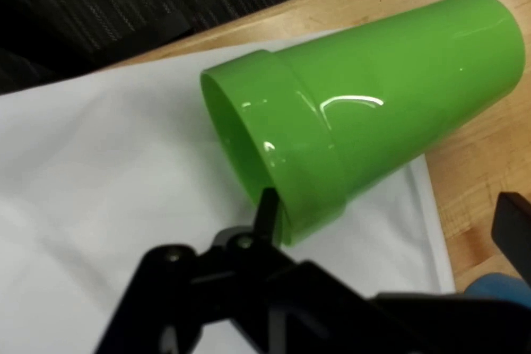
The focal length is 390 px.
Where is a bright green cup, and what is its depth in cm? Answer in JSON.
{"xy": [331, 108], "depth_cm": 15.7}
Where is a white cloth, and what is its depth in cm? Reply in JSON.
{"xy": [107, 180], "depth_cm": 20.7}
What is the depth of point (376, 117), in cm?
16.5
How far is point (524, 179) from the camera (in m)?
0.279
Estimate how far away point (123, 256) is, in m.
0.211
